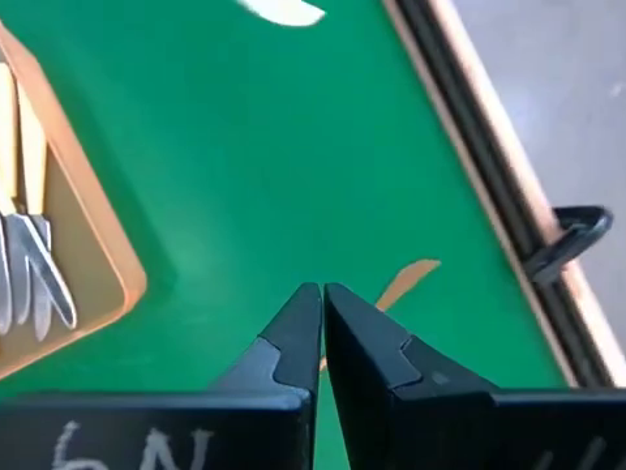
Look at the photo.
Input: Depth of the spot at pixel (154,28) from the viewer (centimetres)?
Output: 35.2 cm from the camera.
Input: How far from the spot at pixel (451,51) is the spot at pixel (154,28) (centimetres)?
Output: About 24.9 cm.
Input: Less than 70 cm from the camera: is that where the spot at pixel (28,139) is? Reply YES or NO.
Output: YES
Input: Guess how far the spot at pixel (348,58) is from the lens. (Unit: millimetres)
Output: I'd estimate 359 mm.
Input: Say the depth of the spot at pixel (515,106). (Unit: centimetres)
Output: It's 120.4 cm away.
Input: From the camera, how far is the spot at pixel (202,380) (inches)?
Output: Estimated at 14.0 in.
